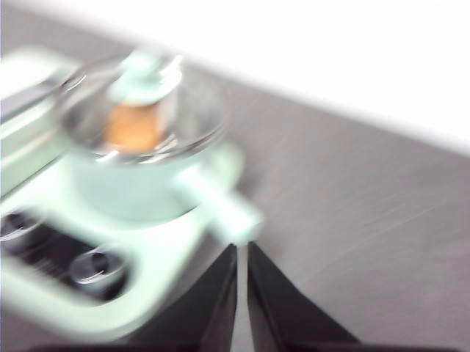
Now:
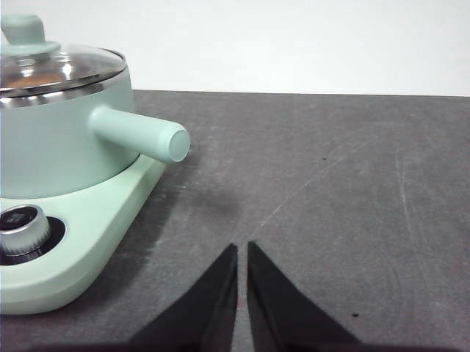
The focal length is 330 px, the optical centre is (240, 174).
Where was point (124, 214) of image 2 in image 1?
[185, 259]
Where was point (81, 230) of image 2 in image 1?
[151, 275]
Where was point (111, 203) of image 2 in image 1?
[177, 248]
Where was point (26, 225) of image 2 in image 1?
[112, 272]
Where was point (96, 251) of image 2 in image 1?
[159, 300]
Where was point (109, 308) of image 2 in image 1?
hidden
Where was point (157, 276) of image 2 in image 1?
hidden
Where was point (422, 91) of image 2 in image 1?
out of view
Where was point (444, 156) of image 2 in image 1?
out of view
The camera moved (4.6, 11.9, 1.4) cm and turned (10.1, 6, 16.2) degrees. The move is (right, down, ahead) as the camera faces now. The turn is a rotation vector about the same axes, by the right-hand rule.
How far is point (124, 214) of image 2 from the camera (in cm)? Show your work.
In image 1: (185, 259)
Lens distortion: small
Without the rotation = (185, 259) rotated by (-10.1, -6, -16.2) degrees = (181, 345)
Disparity in y = 345 - 214 = 131 px
Pixels from centre = 345 - 174 = 171 px
Depth = (focal length * move down - pixels from centre * move ahead) / disparity = (330 * 11.9 - 171 * 1.4) / 131 = (3927 - 239.4) / 131 = 3687.6 / 131 = 28.1 cm
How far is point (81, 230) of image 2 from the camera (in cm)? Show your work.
In image 1: (151, 275)
Lens distortion: small
Without the rotation = (151, 275) rotated by (-10.1, -6, -16.2) degrees = (149, 376)
Disparity in y = 376 - 230 = 146 px
Pixels from centre = 376 - 174 = 202 px
Depth = (focal length * move down - pixels from centre * move ahead) / disparity = (330 * 11.9 - 202 * 1.4) / 146 = (3927 - 282.8) / 146 = 3644.2 / 146 = 25.0 cm
